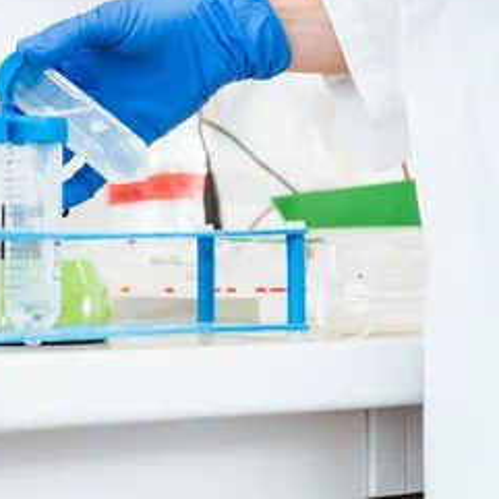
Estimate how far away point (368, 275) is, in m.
1.196
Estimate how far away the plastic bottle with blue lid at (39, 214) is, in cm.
101.6
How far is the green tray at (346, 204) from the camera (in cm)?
143.1
